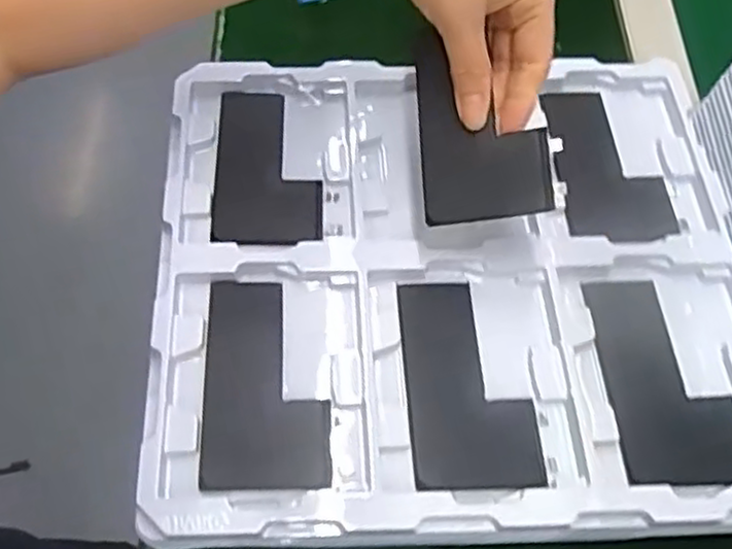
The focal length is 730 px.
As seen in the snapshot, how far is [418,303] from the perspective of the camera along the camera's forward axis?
1.280 feet

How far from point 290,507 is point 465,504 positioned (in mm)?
79

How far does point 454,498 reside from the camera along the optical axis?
0.336 meters

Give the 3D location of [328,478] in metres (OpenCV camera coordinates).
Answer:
(-0.018, 0.095, 0.344)

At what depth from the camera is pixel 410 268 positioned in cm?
39.3

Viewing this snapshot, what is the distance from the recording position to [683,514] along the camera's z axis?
13.43 inches

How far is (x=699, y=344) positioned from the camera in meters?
0.392

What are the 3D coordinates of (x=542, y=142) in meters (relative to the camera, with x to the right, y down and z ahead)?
(0.085, -0.064, 0.357)

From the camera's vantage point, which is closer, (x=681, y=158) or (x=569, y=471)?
(x=569, y=471)

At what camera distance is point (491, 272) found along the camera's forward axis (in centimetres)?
39.7

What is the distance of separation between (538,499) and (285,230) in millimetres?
188

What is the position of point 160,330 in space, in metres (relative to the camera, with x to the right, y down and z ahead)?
(-0.105, 0.028, 0.365)

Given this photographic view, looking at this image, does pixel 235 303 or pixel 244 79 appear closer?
pixel 235 303

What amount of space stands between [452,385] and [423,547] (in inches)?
3.14

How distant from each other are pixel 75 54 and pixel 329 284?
0.574 ft

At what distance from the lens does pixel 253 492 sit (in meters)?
0.338

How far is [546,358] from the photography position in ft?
1.246

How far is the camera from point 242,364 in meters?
0.369

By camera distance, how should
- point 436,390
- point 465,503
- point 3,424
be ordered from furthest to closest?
point 3,424 > point 436,390 > point 465,503

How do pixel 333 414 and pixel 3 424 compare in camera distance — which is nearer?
pixel 333 414

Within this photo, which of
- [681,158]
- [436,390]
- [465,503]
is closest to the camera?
[465,503]

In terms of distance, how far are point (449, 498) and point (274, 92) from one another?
10.32 inches

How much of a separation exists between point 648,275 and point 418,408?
14.9 centimetres
